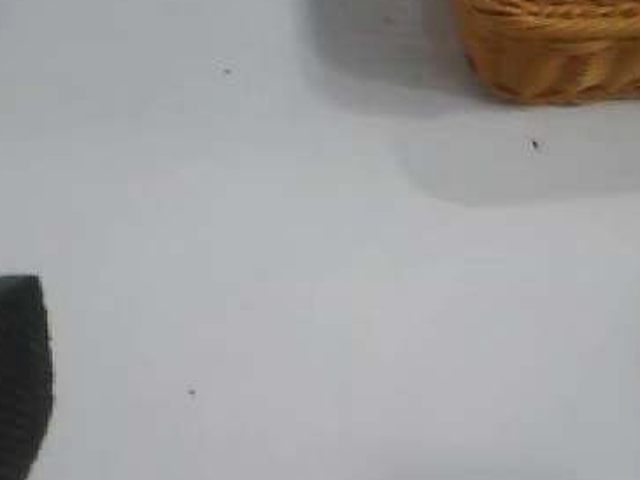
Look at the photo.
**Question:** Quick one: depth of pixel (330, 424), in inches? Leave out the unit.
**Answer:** 13.8

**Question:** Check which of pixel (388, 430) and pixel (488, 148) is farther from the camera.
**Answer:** pixel (488, 148)

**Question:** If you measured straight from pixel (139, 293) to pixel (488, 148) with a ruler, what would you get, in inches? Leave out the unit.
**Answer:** 6.7

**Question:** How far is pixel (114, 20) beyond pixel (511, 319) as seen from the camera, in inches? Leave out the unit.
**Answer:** 3.0

